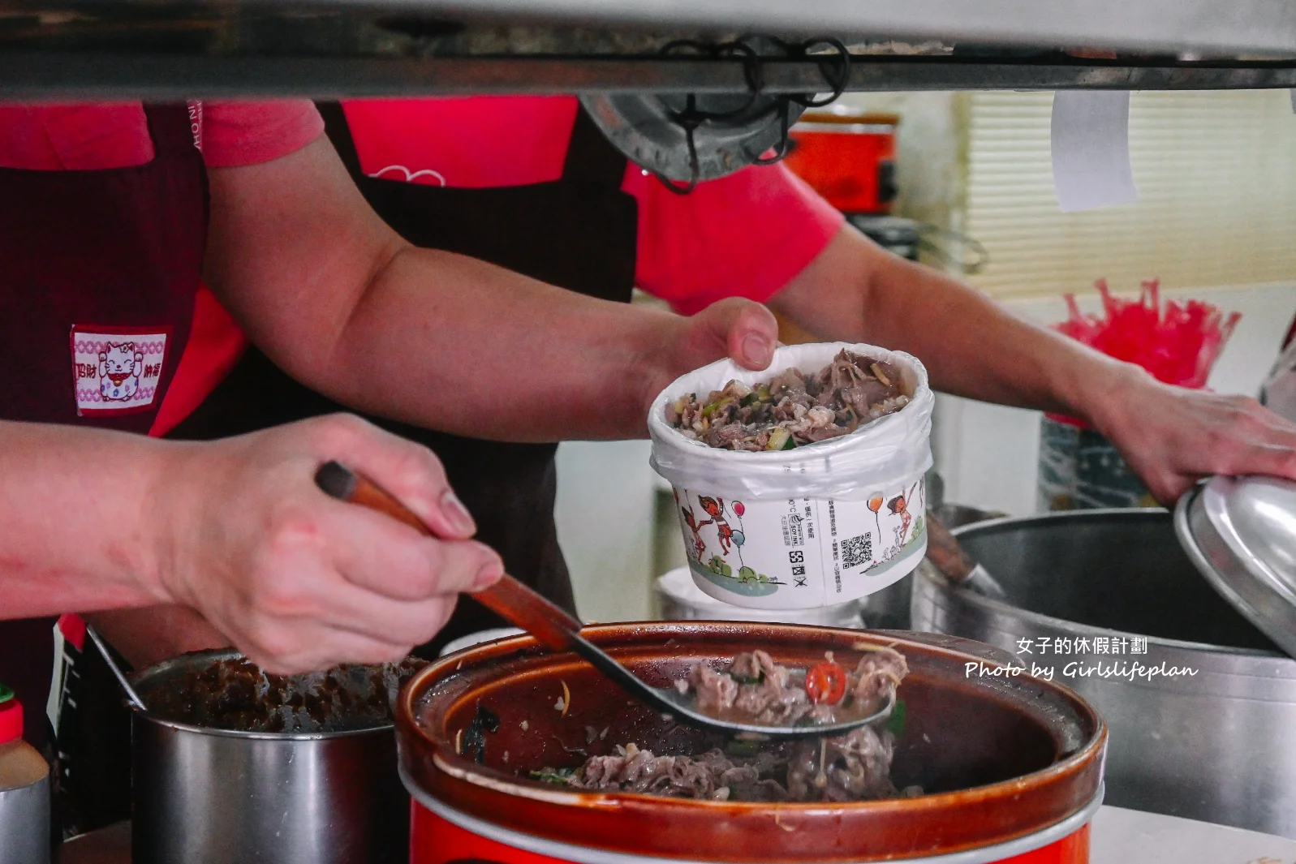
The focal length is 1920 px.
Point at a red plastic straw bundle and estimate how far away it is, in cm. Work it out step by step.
Pixel: (1155, 333)
Edge pixels: (1055, 324), (1222, 346)
Size in the image = √((1222 - 1055)² + (346 - 324)²) = 168 px
Physical size ≈ 14.3 cm
Depth = focal length × physical size / size in the image = 1920 × 14.3 / 168 = 163.4 cm
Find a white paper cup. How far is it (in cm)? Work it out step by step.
Pixel: (801, 495)
Edge pixels: (677, 510), (920, 479)
Size in the image = √((920 - 677)² + (510 - 479)²) = 245 px
Physical size ≈ 12.1 cm
Depth = focal length × physical size / size in the image = 1920 × 12.1 / 245 = 94.8 cm
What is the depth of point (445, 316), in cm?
119.6
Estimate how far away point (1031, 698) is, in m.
0.895
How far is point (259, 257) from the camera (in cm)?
117.7
